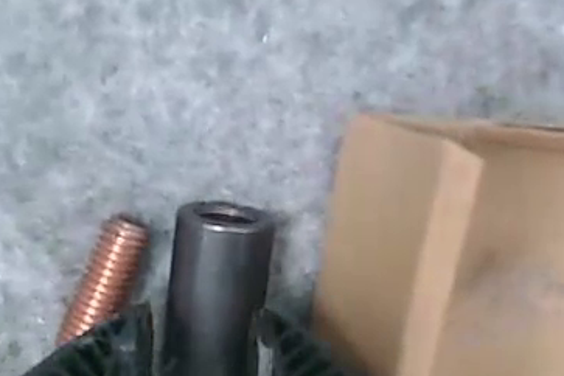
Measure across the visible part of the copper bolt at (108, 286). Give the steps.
Actual size ≈ 1.0 cm
Endpoints: (83, 275), (131, 296)
Size in pixels = √((131 − 83)² + (296 − 275)²) = 52 px
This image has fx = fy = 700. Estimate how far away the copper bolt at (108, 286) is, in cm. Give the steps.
Distance = focal length × actual size ÷ size in pixels = 700 × 1.0 ÷ 52 = 13.5 cm
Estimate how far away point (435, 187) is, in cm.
9.9
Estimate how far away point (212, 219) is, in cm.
13.0
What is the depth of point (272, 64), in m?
0.133
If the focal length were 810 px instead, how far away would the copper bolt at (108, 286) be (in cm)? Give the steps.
Distance = focal length × actual size ÷ size in pixels = 810 × 1.0 ÷ 52 = 15.6 cm
